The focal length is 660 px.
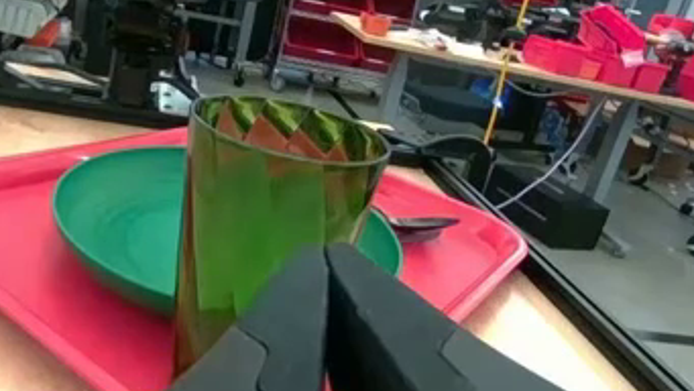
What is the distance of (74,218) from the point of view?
42.0 cm

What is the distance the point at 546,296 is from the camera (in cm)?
56.6

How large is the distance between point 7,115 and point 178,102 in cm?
18.5

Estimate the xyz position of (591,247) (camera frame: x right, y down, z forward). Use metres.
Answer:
(1.095, 0.230, 3.192)

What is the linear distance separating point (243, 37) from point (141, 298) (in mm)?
3964

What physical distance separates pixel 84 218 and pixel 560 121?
12.931 feet

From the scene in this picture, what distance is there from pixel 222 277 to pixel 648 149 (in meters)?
4.680

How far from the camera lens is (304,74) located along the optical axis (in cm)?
467.5

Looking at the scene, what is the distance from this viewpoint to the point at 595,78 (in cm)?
285.1

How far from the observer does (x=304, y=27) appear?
4.477 m

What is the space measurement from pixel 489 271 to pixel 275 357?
0.494 meters

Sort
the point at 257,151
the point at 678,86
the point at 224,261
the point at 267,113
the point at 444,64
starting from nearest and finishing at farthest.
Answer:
the point at 257,151
the point at 224,261
the point at 267,113
the point at 444,64
the point at 678,86

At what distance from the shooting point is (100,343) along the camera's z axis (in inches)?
13.95

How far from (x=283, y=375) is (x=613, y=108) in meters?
3.666

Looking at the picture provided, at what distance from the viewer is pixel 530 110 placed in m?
4.085

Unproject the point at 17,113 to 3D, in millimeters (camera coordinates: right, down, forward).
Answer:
(-346, -86, 645)

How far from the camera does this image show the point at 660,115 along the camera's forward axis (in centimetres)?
419.7

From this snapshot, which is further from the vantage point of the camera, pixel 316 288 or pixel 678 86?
pixel 678 86

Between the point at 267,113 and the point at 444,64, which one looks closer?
the point at 267,113

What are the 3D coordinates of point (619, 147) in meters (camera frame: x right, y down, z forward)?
(1.268, -0.233, 3.289)

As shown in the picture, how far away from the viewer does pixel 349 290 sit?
87 mm

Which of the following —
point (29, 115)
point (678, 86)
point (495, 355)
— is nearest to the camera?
point (495, 355)
